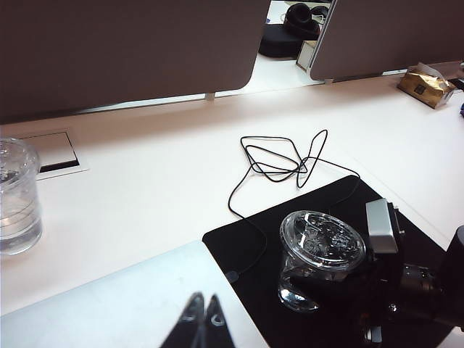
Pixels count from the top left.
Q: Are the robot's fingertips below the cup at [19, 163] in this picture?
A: yes
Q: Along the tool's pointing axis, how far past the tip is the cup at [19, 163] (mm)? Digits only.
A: 255
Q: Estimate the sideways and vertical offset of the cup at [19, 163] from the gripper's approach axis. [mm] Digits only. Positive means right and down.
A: [-231, 85]
